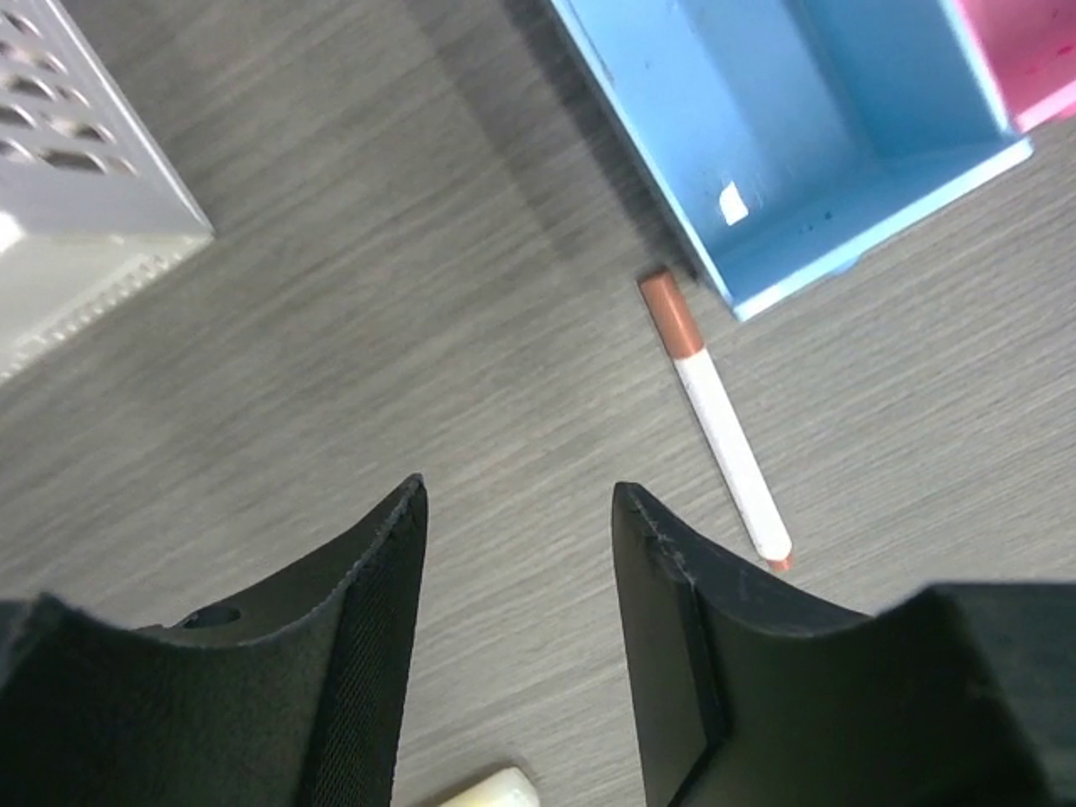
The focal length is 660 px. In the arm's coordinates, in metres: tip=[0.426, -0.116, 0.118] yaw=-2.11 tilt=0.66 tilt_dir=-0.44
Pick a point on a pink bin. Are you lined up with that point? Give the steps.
Pink bin: pixel (1026, 34)
Where the gripper would land if lowered vertically: (546, 395)
Gap right in the picture ≈ 0.153 m
Gap up in the picture ≈ 0.122 m
Picture right, in the arm's axes = (cos(yaw), sin(yaw)) = (cos(-2.11), sin(-2.11)) = (-0.513, -0.858)
Picture up, in the arm's axes = (-sin(yaw), cos(yaw)) = (0.858, -0.513)
Move = gap right · picture right + gap up · picture up = 0.153 · (-0.513, -0.858) + 0.122 · (0.858, -0.513) = (0.026, -0.194) m
New position = tip + move = (0.426, -0.116) + (0.026, -0.194) = (0.452, -0.310) m
Distance to move = √(0.026² + (-0.194)²) = 0.196 m
Lined up (within 0.02 m)? 0.196 ≥ 0.02, so no
